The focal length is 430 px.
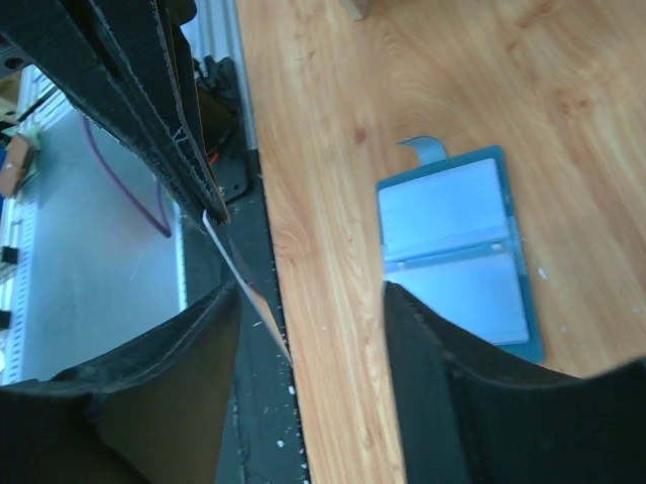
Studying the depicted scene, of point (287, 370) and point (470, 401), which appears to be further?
point (287, 370)

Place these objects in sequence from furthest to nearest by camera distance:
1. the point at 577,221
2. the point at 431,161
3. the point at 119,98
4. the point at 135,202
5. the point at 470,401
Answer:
1. the point at 135,202
2. the point at 431,161
3. the point at 577,221
4. the point at 119,98
5. the point at 470,401

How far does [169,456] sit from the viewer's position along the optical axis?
0.08 m

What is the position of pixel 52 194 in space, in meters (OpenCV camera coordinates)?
(-0.446, -0.079, 0.698)

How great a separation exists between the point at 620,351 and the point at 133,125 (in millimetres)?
287

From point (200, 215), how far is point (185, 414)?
0.08m

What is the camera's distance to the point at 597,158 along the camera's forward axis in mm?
294

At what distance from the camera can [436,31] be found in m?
0.39

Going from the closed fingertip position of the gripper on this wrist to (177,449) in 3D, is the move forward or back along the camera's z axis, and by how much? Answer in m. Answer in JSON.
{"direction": "back", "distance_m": 0.067}

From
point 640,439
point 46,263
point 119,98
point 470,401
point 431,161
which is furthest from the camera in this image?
point 46,263

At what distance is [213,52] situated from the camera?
559 mm

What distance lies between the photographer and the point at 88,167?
0.66 meters

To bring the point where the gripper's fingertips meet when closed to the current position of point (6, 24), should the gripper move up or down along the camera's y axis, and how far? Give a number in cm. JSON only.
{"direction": "up", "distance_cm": 6.9}

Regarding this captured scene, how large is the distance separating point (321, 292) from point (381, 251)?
65 millimetres

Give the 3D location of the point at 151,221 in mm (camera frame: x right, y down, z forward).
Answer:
(-213, -26, 532)

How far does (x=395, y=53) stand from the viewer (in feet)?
1.34

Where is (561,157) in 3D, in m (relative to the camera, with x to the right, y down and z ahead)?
(0.168, -0.059, 0.306)

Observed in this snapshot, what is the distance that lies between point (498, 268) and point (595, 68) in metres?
0.16

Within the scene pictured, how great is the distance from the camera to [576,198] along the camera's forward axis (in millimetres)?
294

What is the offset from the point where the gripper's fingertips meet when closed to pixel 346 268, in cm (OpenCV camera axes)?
(3.0, 0.6, 22.6)

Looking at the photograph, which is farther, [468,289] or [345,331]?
[345,331]

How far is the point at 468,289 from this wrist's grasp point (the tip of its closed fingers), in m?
0.20

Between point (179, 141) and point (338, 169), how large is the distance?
284 millimetres

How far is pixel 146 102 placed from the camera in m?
0.12

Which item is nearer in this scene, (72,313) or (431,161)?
(431,161)

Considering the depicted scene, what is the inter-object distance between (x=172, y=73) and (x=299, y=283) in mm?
287

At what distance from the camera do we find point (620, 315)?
26.5 cm
